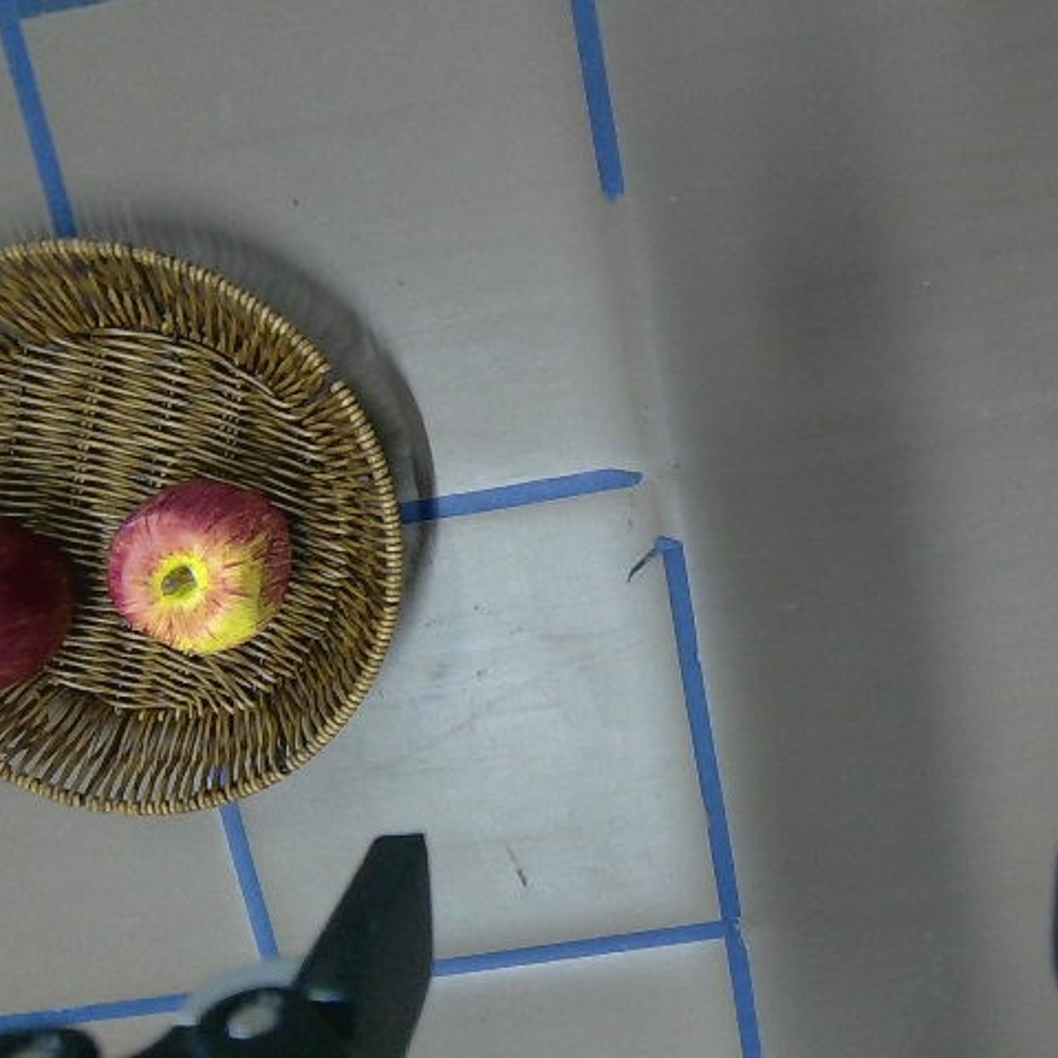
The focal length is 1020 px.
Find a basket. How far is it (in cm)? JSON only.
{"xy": [104, 373], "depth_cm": 44.8}
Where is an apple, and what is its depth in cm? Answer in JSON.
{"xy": [201, 560], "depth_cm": 40.6}
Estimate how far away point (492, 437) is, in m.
0.457
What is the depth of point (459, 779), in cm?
49.3
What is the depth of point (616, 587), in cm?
47.2
